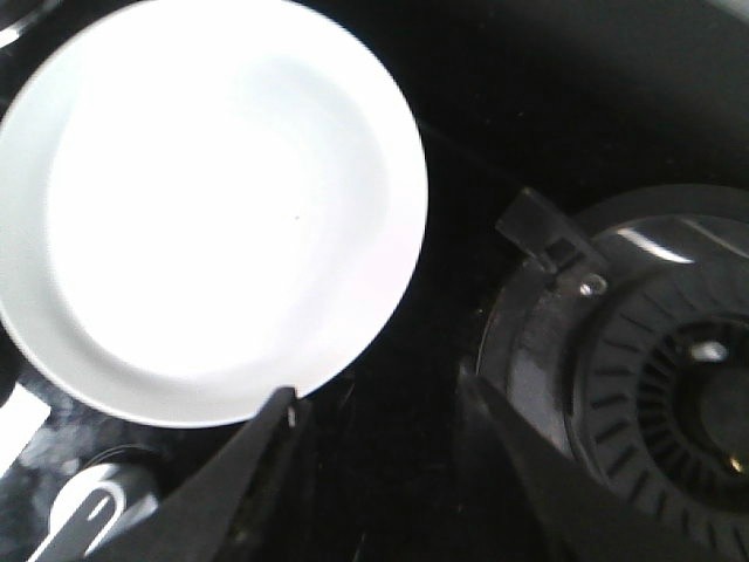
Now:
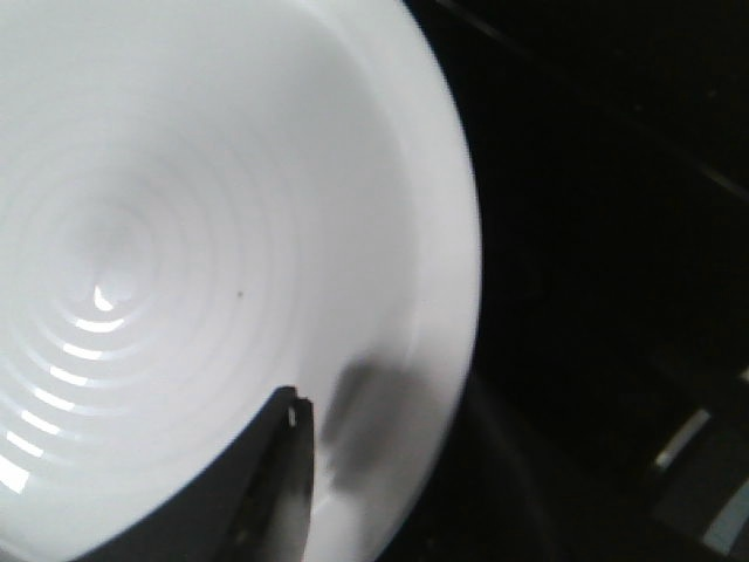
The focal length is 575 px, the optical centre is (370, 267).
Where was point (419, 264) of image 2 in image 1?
[383, 182]
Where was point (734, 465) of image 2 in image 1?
[538, 283]
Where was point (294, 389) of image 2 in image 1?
on the gripper
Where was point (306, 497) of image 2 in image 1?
on the gripper
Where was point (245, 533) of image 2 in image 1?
on the gripper
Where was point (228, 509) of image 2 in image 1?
on the gripper
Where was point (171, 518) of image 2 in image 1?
on the gripper
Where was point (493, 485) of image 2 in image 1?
on the gripper
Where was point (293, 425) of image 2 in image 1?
on the gripper
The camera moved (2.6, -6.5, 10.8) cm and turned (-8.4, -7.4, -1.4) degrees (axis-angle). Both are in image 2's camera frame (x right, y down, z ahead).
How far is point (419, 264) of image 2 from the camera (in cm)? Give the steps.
Match in image 1: (383, 182)
Lens distortion: small
Without the rotation = (383, 182) rotated by (8.4, 7.4, 1.4) degrees = (463, 93)
Shift in y = 93 − 264 = -171 px
Pixels from centre = 93 − 267 = -174 px
Depth = (focal length × move down − pixels from centre × move ahead) / shift = (575 × (-6.5) − (-174) × 10.8) / (-171) = (-3737.5 − (-1879.2)) / (-171) = -1858.3 / (-171) = 10.9 cm
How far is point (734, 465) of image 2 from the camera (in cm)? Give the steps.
Match in image 1: (538, 283)
Lens distortion: small
Without the rotation = (538, 283) rotated by (8.4, 7.4, 1.4) degrees = (624, 202)
Shift in y = 202 − 465 = -263 px
Pixels from centre = 202 − 267 = -65 px
Depth = (focal length × move down − pixels from centre × move ahead) / shift = (575 × (-6.5) − (-65) × 10.8) / (-263) = (-3737.5 − (-702)) / (-263) = -3035.5 / (-263) = 11.5 cm
